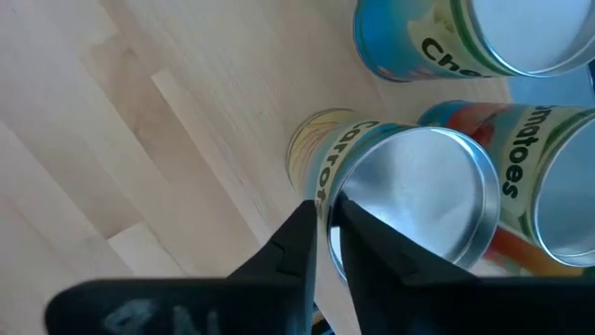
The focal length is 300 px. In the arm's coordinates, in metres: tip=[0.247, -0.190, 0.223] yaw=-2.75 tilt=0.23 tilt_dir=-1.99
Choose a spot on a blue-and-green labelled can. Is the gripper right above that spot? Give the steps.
Blue-and-green labelled can: at (535, 139)
Where the gripper would land: (299, 181)
Gap right in the picture ~ 0.092 m
Gap up in the picture ~ 0.026 m
Picture right, in the arm's axes = (cos(yaw), sin(yaw)) = (cos(-2.75), sin(-2.75)) = (-0.924, -0.382)
Picture up, in the arm's axes = (-sin(yaw), cos(yaw)) = (0.382, -0.924)
Move = gap right * picture right + gap up * picture up = 0.092 * (-0.924, -0.382) + 0.026 * (0.382, -0.924) = (-0.075, -0.059) m
New position = tip + move = (0.247, -0.190) + (-0.075, -0.059) = (0.172, -0.249) m
Length of the move = sqrt((-0.075)**2 + (-0.059)**2) = 0.095 m
Lined up (within 0.02 m)? 0.095 >= 0.02, so no
